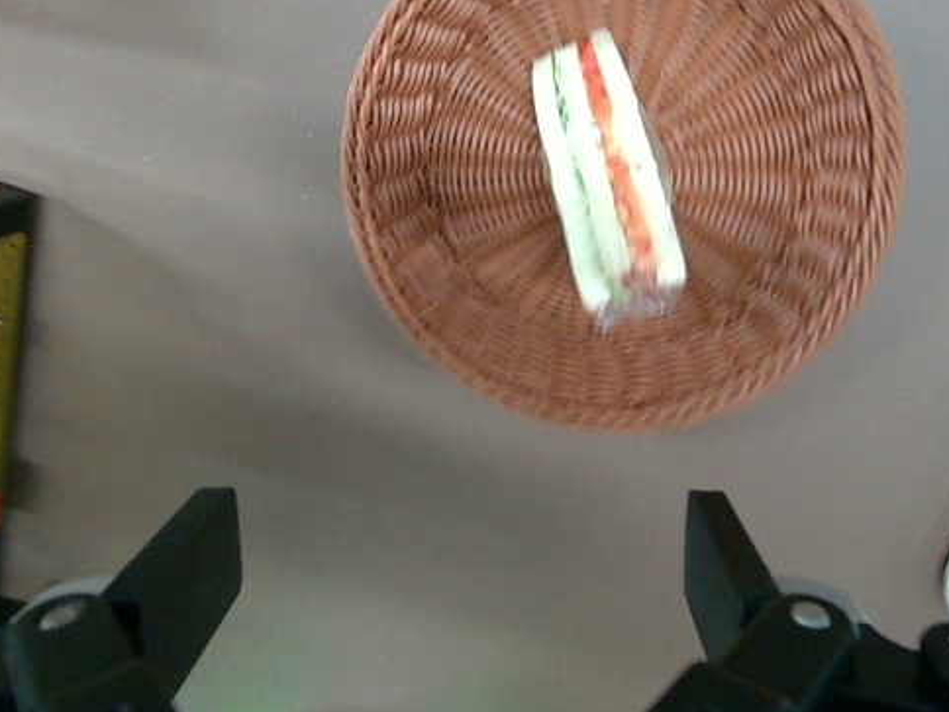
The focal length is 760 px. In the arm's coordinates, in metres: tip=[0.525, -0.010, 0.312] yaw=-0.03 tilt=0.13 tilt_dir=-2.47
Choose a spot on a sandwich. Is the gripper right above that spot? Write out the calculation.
Sandwich: pixel (606, 191)
Going straight down, the gripper lands at: (550, 222)
Gap right in the image ≈ 0.031 m
Gap up in the image ≈ 0.033 m
Image right, in the arm's axes = (cos(yaw), sin(yaw)) = (cos(-0.03), sin(-0.03)) = (1.000, -0.030)
Image up, in the arm's axes = (-sin(yaw), cos(yaw)) = (0.030, 1.000)
Move = gap right × image right + gap up × image up = 0.031 × (1.000, -0.030) + 0.033 × (0.030, 1.000) = (0.032, 0.032) m
New position = tip + move = (0.525, -0.010) + (0.032, 0.032) = (0.557, 0.022) m
Distance to move = √(0.032² + 0.032²) = 0.045 m
Lined up (within 0.02 m)? 0.045 ≥ 0.02, so no
